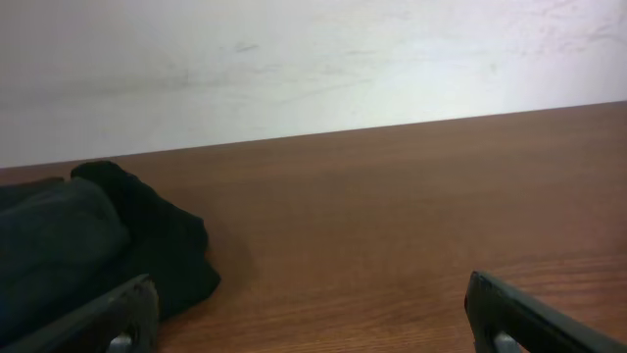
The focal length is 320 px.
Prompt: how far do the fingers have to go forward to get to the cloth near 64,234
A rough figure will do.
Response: about 126 mm

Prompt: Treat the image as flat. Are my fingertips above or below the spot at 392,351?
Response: above

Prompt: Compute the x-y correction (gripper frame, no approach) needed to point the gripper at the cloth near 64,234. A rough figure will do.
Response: left 191 mm, then down 73 mm

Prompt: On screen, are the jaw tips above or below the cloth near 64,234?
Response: below

